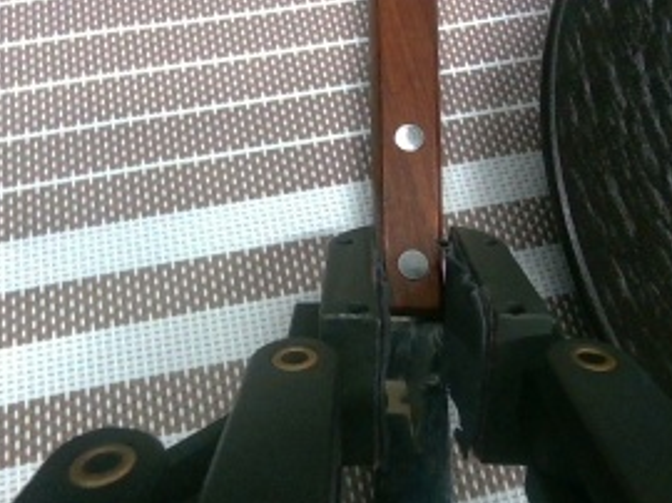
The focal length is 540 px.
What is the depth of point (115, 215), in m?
0.12
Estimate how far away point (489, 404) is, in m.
0.07
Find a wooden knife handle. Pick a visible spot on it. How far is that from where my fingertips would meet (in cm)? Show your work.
Where the fingertips would meet: at (407, 293), depth ~ 11.4 cm
Wooden knife handle: at (406, 105), depth ~ 10.0 cm
Ahead = object depth - fingertip depth = 10.0 - 11.4 = -1.4 cm
Right of the fingertips ~ -0.1 cm
Down from the fingertips ~ -3.5 cm
Total distance = sqrt(ahead**2 + right**2 + down**2) = sqrt((-1.4)**2 + (-0.1)**2 + (-3.5)**2) = 3.8 cm
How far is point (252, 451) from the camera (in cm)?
5.7
